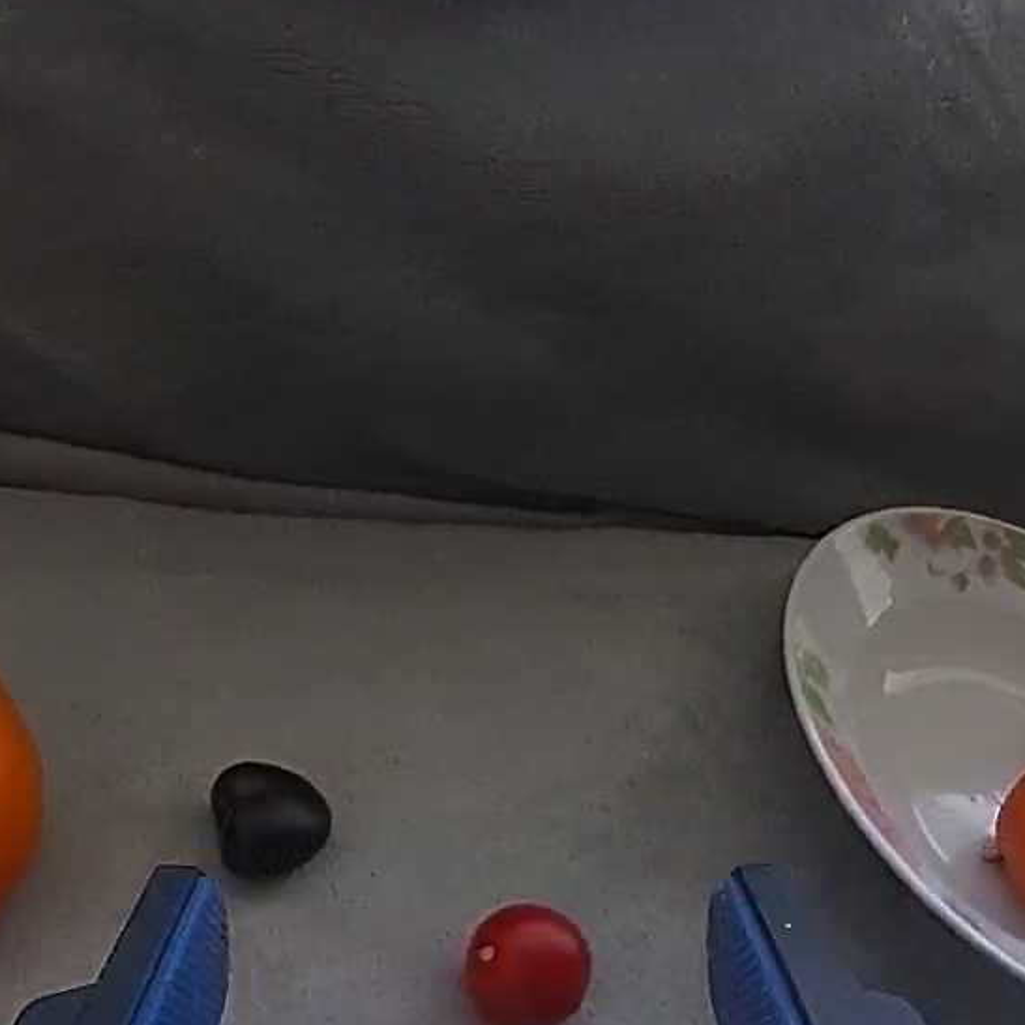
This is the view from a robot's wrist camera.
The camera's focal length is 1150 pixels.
- Is a small rightward camera yaw a good way to centre the flowered plate near 943,639?
- Yes
- If the wrist turned the camera toward the flowered plate near 943,639, would it be turning right or left?
- Right
